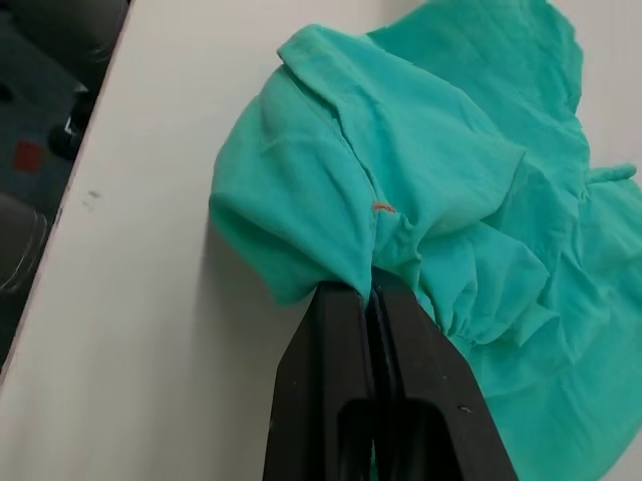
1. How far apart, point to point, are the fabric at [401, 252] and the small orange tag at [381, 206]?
13 mm.
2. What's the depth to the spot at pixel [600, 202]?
237 mm.
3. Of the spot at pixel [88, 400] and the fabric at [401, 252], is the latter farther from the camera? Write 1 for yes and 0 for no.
0
